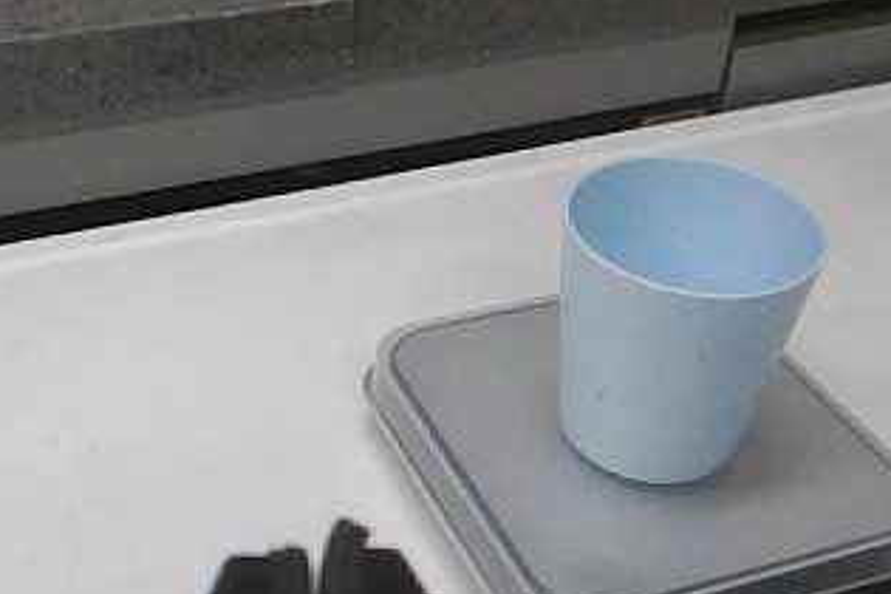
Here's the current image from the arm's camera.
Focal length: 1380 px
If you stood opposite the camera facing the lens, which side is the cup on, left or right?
Left
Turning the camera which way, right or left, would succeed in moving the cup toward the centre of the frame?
Right
